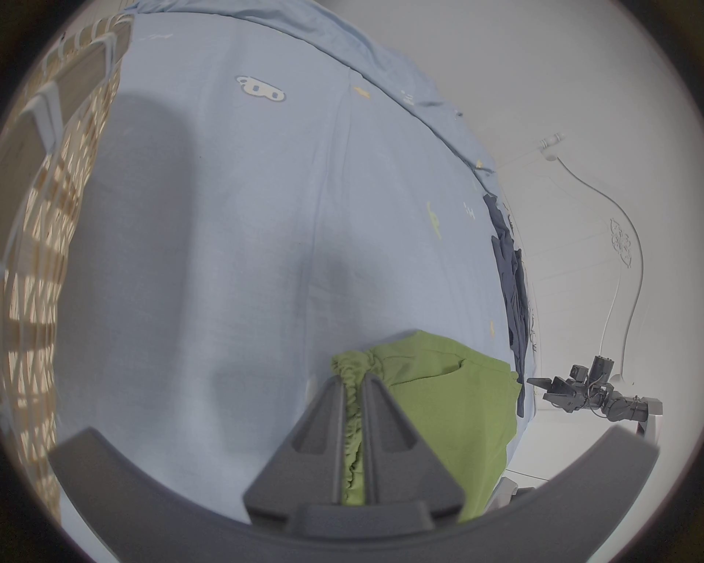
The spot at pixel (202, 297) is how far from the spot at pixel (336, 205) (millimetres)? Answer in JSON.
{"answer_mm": 104}
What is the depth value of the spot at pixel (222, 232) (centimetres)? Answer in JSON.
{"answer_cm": 8.3}
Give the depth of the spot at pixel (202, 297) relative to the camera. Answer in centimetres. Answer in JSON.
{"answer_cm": 7.2}
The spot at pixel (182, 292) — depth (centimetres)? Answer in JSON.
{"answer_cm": 6.7}
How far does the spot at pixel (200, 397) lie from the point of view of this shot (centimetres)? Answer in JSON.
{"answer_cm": 6.1}
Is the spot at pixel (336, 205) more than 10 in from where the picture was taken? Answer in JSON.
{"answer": false}
